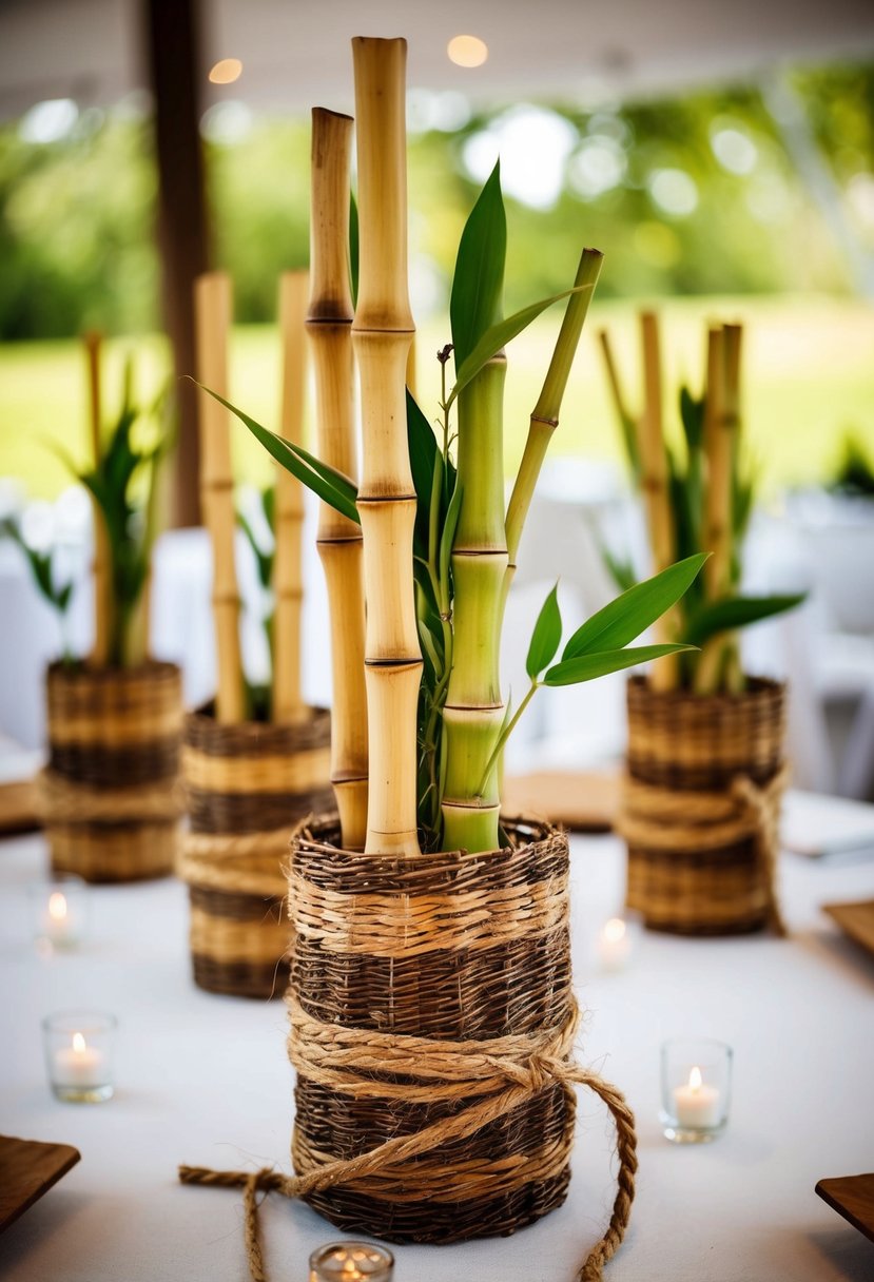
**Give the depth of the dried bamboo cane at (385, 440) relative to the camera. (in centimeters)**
103 centimeters

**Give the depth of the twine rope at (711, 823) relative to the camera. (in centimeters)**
152 centimeters

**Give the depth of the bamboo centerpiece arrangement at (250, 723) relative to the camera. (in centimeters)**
144 centimeters

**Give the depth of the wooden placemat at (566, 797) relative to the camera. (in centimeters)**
189 centimeters

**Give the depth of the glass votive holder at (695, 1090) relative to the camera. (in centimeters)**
120 centimeters

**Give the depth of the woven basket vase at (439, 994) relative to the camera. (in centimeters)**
105 centimeters

